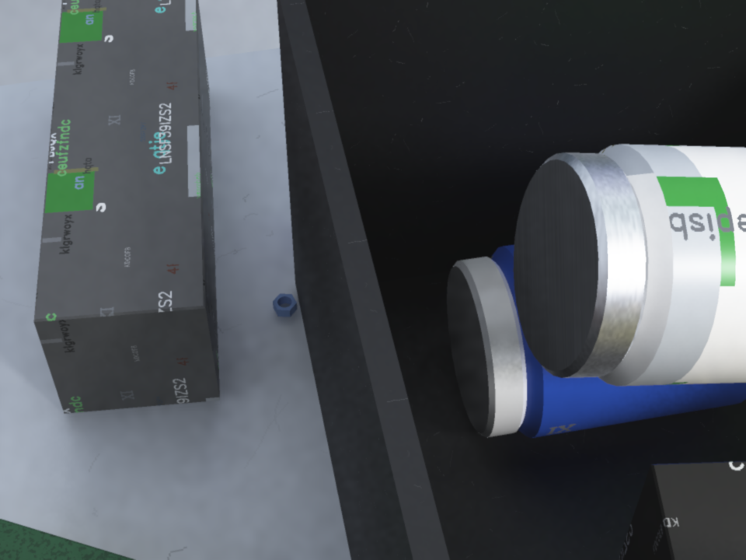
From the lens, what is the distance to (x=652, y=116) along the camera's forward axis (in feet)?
1.710

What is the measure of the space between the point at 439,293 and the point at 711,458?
0.141 m

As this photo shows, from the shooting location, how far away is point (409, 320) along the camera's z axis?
0.555 m

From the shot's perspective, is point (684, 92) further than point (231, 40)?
No

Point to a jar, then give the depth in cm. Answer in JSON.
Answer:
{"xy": [636, 265], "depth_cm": 33.7}

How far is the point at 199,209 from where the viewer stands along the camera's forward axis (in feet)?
1.685

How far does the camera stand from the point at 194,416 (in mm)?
525

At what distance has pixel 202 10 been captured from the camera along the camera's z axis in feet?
6.620

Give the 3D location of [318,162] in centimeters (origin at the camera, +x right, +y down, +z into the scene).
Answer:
(-1.7, -3.7, 38.5)

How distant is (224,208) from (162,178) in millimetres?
80

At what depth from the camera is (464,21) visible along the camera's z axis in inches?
18.20

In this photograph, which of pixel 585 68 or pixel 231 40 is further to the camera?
pixel 231 40

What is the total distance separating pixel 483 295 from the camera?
1.535ft

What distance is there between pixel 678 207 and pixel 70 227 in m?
0.267

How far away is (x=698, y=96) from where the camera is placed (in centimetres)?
51.7

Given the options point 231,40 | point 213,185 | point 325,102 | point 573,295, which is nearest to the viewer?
point 573,295

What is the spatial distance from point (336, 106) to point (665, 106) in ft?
0.467

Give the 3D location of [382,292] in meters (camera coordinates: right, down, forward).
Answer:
(0.004, 0.006, 0.566)
